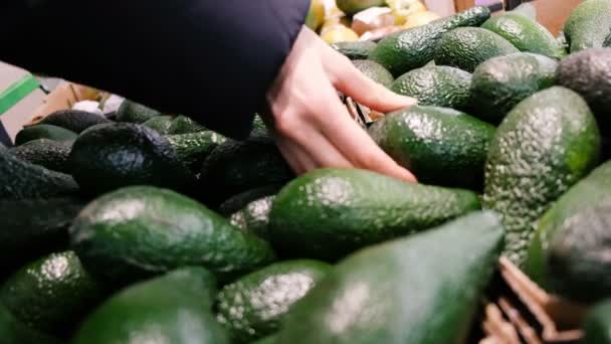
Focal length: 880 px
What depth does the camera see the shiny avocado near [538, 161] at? 20.8 in.
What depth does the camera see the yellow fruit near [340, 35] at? 48.8 in.
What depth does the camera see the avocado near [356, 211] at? 20.2 in.
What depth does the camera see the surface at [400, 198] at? 20.8 in.
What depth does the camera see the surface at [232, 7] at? 21.7 in.
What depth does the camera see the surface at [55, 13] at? 21.1 in.
